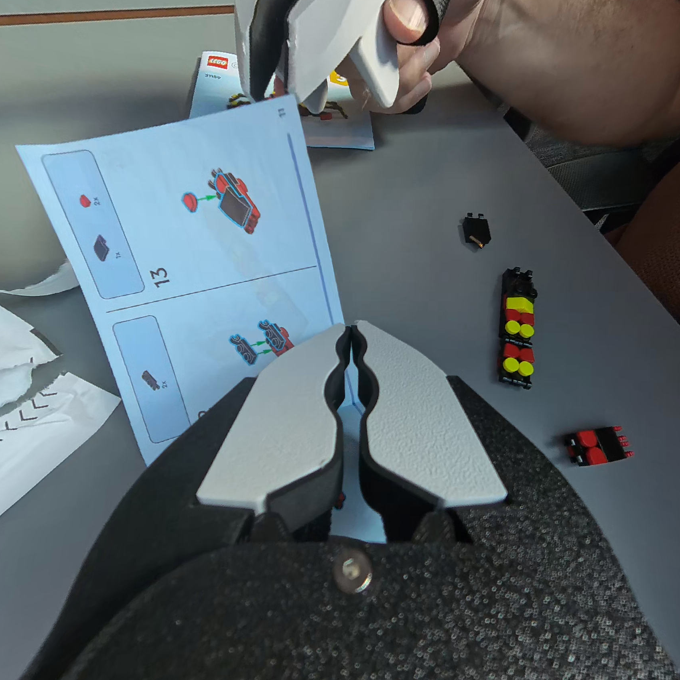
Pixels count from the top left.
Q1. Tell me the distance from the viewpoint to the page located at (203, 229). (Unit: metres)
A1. 0.136 metres.

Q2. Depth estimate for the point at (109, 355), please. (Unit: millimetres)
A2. 143 millimetres.

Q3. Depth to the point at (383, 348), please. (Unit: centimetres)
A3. 10.6 centimetres.

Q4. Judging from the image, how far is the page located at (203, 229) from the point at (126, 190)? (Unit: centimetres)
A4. 3.1 centimetres.

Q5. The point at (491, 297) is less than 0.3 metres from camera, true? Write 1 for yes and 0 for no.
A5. 1

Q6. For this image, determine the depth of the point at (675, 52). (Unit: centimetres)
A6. 24.0 centimetres.

